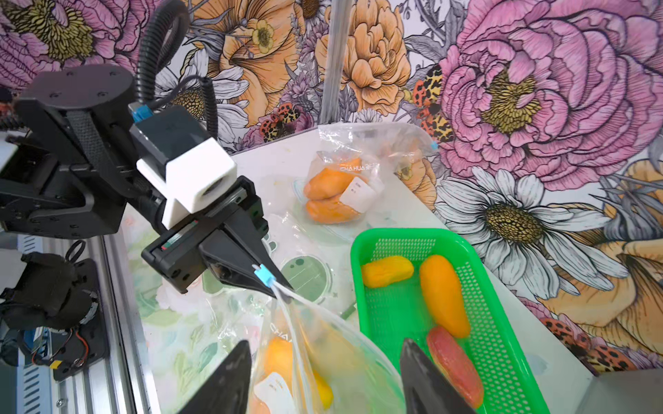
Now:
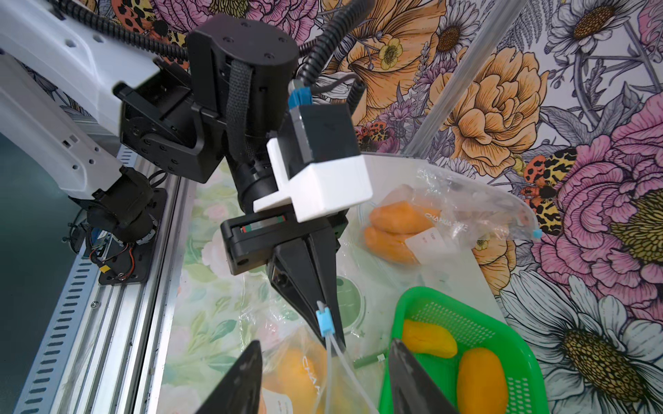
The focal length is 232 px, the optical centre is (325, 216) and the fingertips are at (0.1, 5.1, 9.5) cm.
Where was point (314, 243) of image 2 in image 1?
[232, 227]
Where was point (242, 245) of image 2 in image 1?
[167, 260]
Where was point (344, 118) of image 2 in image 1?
[180, 115]
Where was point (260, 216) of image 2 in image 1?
[174, 230]
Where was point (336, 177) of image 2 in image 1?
[195, 163]
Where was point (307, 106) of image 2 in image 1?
[144, 120]
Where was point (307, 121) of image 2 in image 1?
[148, 132]
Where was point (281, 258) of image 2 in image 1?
[208, 253]
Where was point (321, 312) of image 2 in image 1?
[258, 270]
